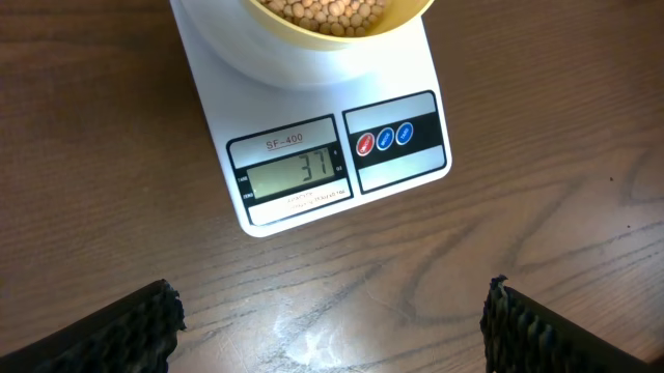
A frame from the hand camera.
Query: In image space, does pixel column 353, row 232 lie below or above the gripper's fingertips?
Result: above
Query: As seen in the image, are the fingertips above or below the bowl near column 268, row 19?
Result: below
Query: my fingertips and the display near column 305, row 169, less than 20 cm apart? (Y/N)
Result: Y
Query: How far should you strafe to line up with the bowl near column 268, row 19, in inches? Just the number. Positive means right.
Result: -1.1
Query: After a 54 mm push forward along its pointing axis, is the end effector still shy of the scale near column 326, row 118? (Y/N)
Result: Y
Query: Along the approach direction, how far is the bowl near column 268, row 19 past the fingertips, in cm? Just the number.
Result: 8.7
